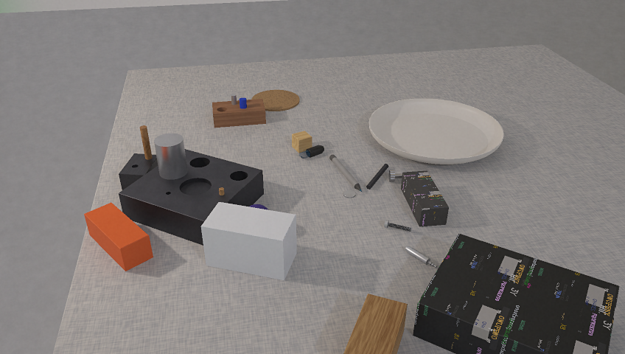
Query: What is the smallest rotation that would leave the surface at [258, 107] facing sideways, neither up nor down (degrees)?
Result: around 88°
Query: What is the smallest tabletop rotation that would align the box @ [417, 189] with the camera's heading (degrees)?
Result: around 8°
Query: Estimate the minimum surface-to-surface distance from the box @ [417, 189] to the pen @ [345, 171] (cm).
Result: around 6 cm
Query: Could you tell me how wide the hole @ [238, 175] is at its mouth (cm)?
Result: around 3 cm
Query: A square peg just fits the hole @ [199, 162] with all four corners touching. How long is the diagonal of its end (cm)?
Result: around 3 cm
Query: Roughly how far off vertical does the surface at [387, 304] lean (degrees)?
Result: around 90°
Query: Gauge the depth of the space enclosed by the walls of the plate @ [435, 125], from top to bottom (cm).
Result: around 2 cm
